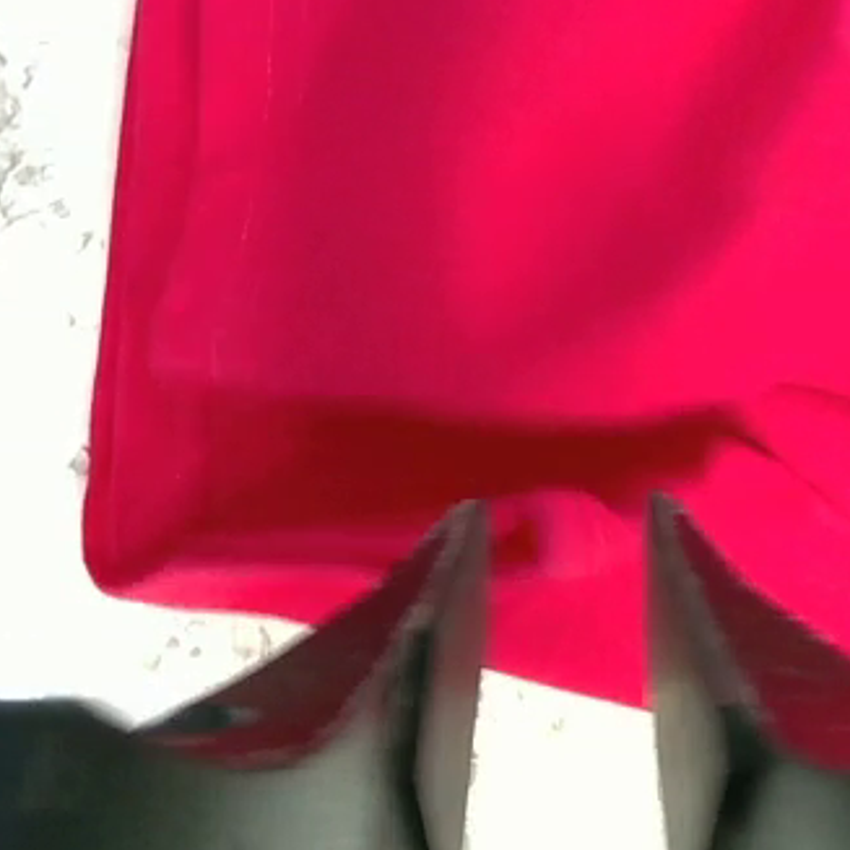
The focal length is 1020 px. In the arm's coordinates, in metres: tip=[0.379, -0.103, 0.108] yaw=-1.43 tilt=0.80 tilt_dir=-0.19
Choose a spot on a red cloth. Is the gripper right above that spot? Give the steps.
Red cloth: pixel (614, 136)
Going straight down, the gripper lands at: (441, 428)
Gap right in the picture ≈ 0.043 m
Gap up in the picture ≈ 0.067 m
Picture right, in the arm's axes = (cos(yaw), sin(yaw)) = (cos(-1.43), sin(-1.43)) = (0.140, -0.990)
Picture up, in the arm's axes = (-sin(yaw), cos(yaw)) = (0.990, 0.140)
Move = gap right · picture right + gap up · picture up = 0.043 · (0.140, -0.990) + 0.067 · (0.990, 0.140) = (0.072, -0.033) m
Target = tip + move = (0.379, -0.103) + (0.072, -0.033) = (0.451, -0.136) m
Length of the move = √(0.072² + (-0.033)²) = 0.079 m
Lined up (within 0.02 m)? 0.079 ≥ 0.02, so no
